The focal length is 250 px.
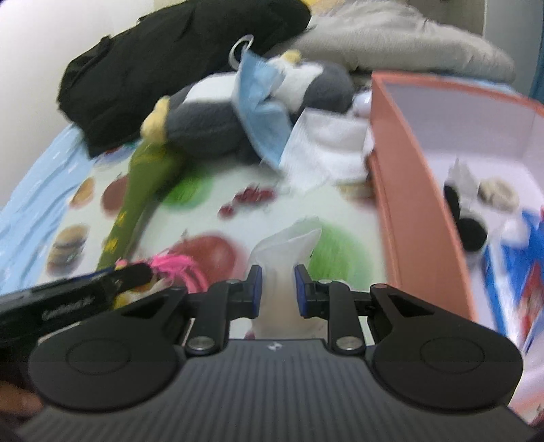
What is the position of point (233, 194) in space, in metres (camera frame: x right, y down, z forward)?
(-0.054, -0.020, 0.318)

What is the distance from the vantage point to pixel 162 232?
290 millimetres

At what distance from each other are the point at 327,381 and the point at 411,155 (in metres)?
0.159

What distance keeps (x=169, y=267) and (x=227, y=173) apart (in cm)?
16.6

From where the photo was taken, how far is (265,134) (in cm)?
30.8

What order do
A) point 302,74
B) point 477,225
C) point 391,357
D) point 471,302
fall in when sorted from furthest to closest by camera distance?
point 302,74, point 477,225, point 471,302, point 391,357

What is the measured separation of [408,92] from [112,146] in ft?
1.844

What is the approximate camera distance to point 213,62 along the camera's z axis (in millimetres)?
416

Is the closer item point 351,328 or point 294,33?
point 351,328

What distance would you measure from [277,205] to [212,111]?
0.475ft

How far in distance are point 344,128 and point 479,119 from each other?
0.699 ft

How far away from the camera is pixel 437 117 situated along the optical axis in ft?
0.911

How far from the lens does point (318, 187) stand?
1.011 feet

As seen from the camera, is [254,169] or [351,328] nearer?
[351,328]

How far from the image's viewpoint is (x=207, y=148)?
1.044 feet

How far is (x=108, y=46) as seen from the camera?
420 mm

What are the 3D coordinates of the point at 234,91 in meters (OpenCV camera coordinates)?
(-0.051, -0.145, 0.279)

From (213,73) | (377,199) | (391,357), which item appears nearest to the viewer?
(391,357)

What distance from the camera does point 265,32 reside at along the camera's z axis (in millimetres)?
402

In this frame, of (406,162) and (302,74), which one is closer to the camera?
(406,162)

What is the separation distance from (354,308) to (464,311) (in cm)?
5.4

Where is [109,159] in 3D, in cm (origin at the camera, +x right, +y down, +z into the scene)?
(-34.6, -10.6, 43.5)

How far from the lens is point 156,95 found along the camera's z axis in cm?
42.6
